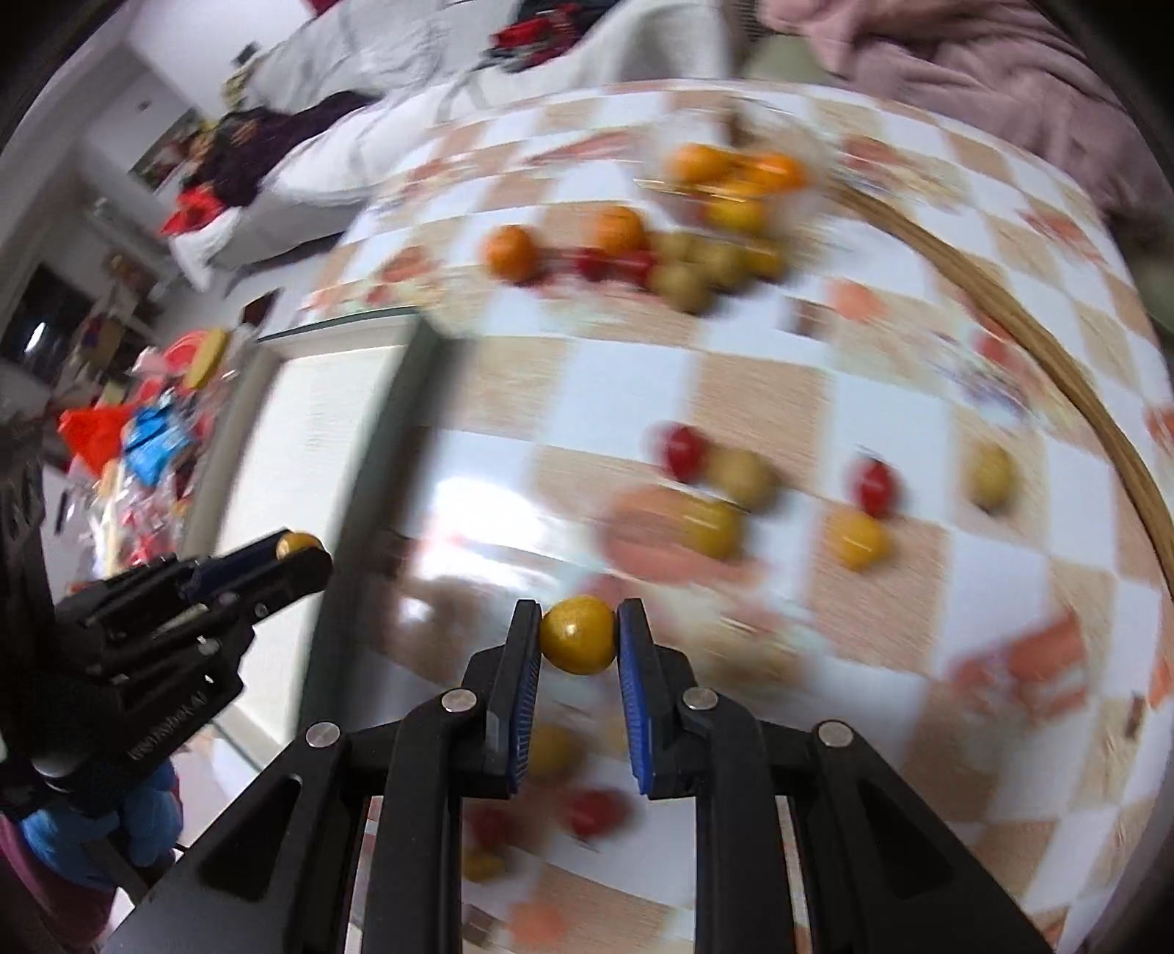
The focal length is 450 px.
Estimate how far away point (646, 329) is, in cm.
22.1
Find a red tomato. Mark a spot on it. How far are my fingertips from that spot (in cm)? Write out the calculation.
Where the fingertips would meet: at (580, 625), depth: about 12.9 cm
Red tomato: at (687, 445), depth: about 17.7 cm
Forward = object depth - fingertip depth = 17.7 - 12.9 = 4.8 cm
Right of the fingertips: about 4.4 cm
Down from the fingertips: about -5.9 cm
Total distance = sqrt(forward^2 + right^2 + down^2) = sqrt(4.8^2 + 4.4^2 + (-5.9)^2) = 8.8 cm
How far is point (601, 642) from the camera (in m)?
0.109
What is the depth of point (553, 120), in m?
0.326
